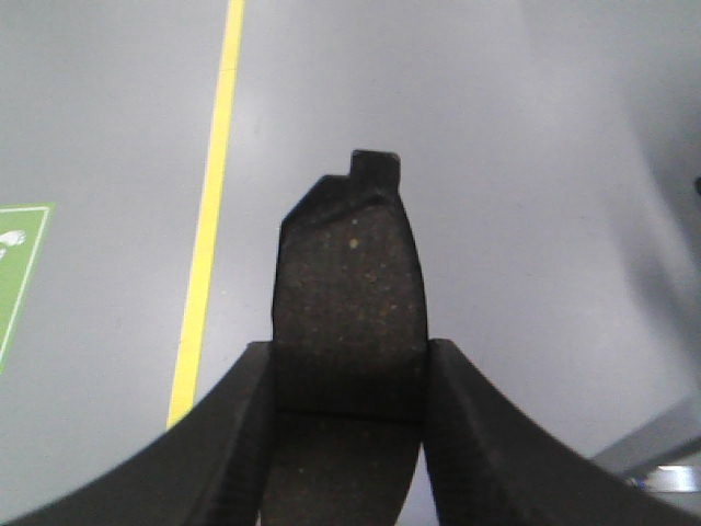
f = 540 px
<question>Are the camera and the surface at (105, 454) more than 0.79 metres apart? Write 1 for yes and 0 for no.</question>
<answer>1</answer>
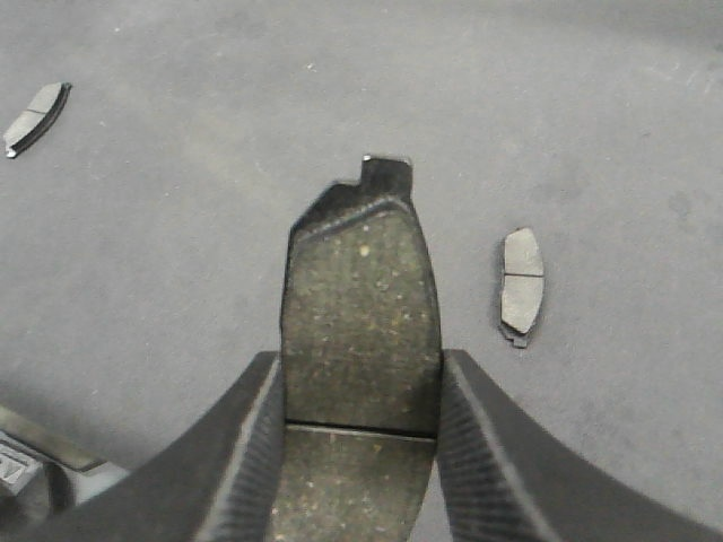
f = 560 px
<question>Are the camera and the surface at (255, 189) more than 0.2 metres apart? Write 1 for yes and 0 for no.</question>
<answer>1</answer>
